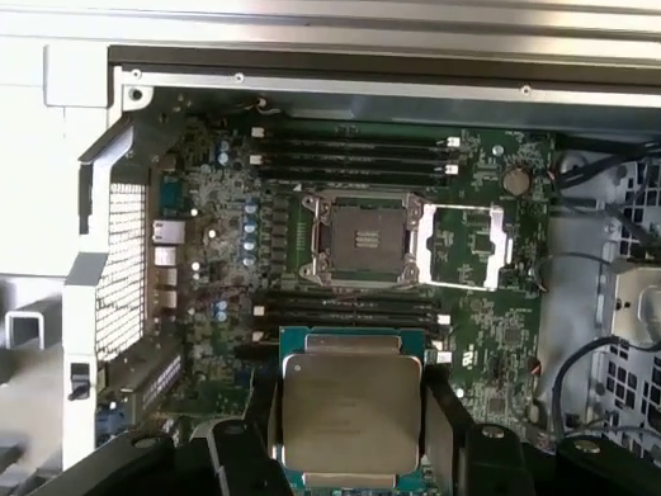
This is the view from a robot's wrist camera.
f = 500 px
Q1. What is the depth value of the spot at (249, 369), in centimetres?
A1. 40.5 cm or so.

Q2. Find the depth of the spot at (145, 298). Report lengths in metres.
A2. About 0.361 m from the camera.

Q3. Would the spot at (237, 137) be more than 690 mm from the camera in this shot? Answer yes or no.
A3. no

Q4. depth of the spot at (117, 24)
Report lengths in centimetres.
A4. It's about 39.8 cm away.

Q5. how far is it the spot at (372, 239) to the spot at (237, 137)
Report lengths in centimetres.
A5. My estimate is 13.1 cm.

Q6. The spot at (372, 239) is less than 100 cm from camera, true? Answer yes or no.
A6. yes

